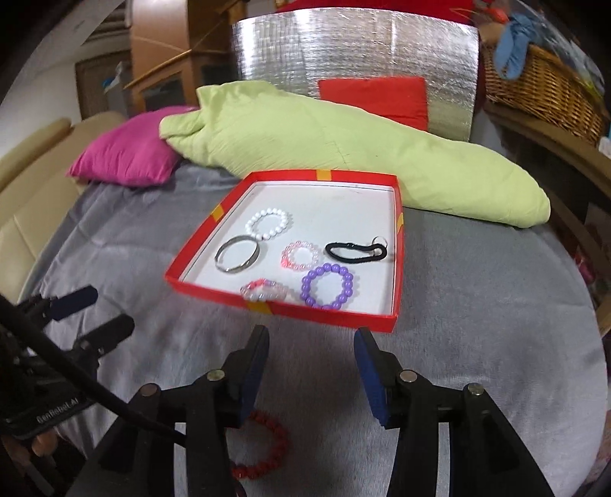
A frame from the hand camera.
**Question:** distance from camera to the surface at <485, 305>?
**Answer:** 8.5 inches

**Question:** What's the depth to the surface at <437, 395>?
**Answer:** 2.7 inches

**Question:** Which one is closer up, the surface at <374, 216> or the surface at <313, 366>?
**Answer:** The surface at <313, 366>

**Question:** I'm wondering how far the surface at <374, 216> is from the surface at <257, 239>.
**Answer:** 6.5 inches

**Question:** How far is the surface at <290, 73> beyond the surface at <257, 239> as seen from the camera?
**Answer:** 15.9 inches

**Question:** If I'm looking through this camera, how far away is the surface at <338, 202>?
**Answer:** 13.7 inches

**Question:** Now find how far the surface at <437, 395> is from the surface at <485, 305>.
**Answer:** 8.4 inches

